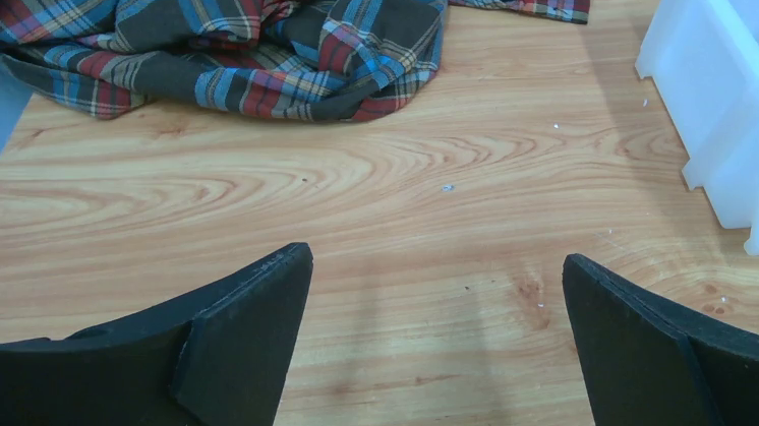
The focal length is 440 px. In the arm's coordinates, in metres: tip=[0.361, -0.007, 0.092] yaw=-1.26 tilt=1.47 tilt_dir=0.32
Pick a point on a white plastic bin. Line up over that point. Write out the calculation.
White plastic bin: at (750, 58)
Going straight down, the gripper lands at: (446, 333)
Gap right in the picture ≈ 0.139 m
Gap up in the picture ≈ 0.100 m
Picture right, in the arm's axes = (cos(yaw), sin(yaw)) = (cos(-1.26), sin(-1.26)) = (0.306, -0.952)
Picture up, in the arm's axes = (-sin(yaw), cos(yaw)) = (0.952, 0.306)
Move = gap right × picture right + gap up × picture up = 0.139 × (0.306, -0.952) + 0.100 × (0.952, 0.306) = (0.138, -0.102) m
Goal = tip + move = (0.361, -0.007) + (0.138, -0.102) = (0.499, -0.109) m
Distance to move = √(0.138² + (-0.102)²) = 0.172 m
Already lined up (within 0.02 m)? 0.172 ≥ 0.02, so no
